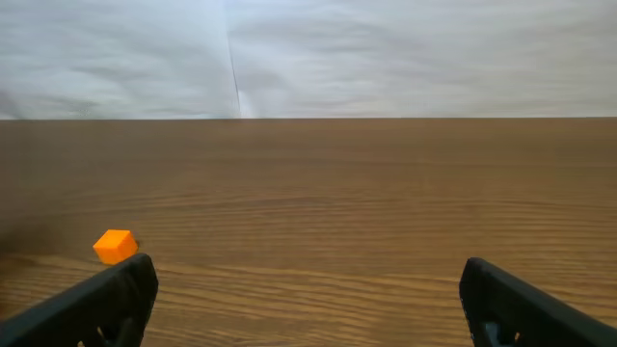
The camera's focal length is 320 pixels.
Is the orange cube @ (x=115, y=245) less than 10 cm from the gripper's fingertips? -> nope
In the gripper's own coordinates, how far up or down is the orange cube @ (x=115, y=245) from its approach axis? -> down 14.3 cm
